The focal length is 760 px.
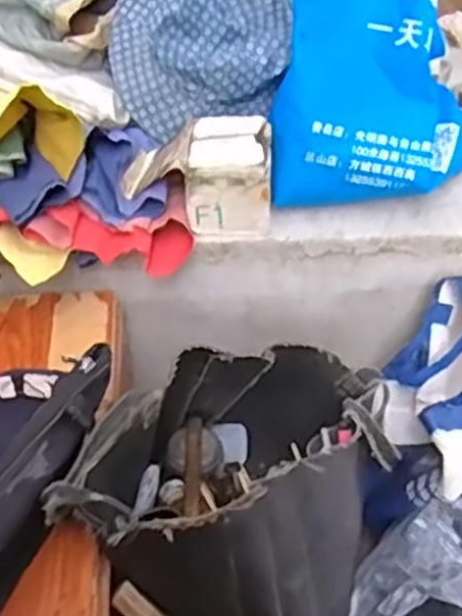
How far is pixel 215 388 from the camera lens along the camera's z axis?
0.853m

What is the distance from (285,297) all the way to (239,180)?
0.560ft

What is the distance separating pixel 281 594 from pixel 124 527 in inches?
6.78

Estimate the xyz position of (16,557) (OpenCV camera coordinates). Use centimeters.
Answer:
(-18.2, 21.1, 64.2)

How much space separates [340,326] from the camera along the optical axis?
95.3 cm

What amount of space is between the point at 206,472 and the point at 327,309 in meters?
0.244

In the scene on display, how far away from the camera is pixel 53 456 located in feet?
2.132

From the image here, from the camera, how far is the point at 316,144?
33.15 inches

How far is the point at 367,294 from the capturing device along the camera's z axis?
36.64 inches

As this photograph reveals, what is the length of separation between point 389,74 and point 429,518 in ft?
1.514

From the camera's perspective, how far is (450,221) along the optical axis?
2.898 ft

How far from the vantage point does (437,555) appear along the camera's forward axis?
75.4 cm

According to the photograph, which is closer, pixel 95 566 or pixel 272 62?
pixel 95 566

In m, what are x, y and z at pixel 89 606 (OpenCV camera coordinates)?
(-0.119, 0.248, 0.640)

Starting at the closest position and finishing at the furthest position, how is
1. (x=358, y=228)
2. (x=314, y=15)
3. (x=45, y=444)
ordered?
1. (x=45, y=444)
2. (x=314, y=15)
3. (x=358, y=228)

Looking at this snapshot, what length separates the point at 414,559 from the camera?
75.4 cm

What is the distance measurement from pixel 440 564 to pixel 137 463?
304mm

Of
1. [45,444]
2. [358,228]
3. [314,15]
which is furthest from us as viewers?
[358,228]

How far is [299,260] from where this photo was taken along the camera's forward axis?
90.3 cm

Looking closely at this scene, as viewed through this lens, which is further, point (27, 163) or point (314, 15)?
point (27, 163)

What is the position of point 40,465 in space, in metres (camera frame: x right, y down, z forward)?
(-0.161, 0.133, 0.638)

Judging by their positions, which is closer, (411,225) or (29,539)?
(29,539)

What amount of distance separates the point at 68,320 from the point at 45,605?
364 millimetres
